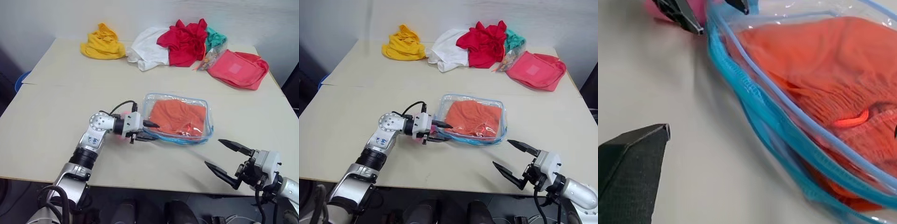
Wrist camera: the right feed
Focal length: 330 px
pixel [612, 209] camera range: 0.065 m
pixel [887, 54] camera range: 0.288 m
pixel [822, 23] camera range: 0.327 m
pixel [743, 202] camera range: 0.204 m
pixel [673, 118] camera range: 0.253 m
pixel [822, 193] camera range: 0.200 m
